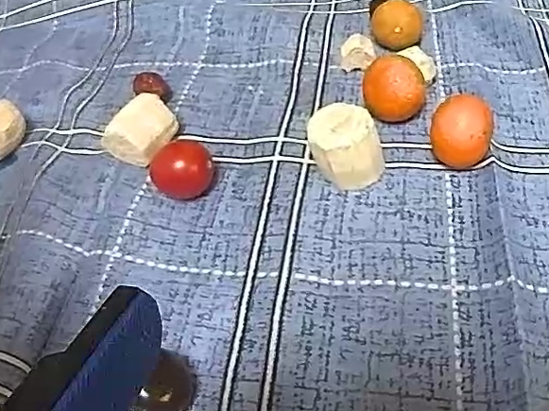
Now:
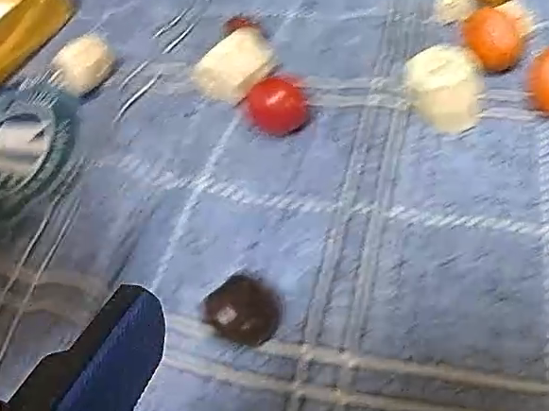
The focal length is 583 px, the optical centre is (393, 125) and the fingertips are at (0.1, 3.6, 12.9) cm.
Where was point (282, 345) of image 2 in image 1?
out of view
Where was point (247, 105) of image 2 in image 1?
[154, 170]
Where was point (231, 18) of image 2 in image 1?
[140, 73]
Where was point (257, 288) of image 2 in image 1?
[172, 359]
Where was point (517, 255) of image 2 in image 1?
[422, 314]
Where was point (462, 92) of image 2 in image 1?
[363, 148]
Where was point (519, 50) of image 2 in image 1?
[422, 97]
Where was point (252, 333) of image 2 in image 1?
[171, 404]
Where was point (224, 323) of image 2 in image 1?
[143, 397]
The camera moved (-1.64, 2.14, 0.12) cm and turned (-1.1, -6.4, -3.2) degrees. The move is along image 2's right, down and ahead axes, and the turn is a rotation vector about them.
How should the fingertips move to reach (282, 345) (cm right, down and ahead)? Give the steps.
Match in image 1: out of view, so can't triangulate
Estimated depth ≈ 19.8 cm
Right of the camera ≈ -4.0 cm
Down from the camera ≈ 8.0 cm
From the fingertips = (right, down, depth) − fingertips = (-4.0, 8.0, 19.8) − (0.1, 3.6, 12.9) = (-4.1, 4.4, 6.9) cm
Between the fingers? no
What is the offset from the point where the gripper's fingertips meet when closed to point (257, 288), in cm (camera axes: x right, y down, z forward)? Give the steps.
Match in image 1: (172, 359)
Lens distortion: too large to triangulate
Estimated depth ≈ 20.5 cm
Right of the camera ≈ -5.0 cm
Down from the camera ≈ 6.0 cm
From the fingertips = (right, down, depth) − fingertips = (-5.0, 6.0, 20.5) − (0.1, 3.6, 12.9) = (-5.1, 2.4, 7.6) cm
Between the fingers? no
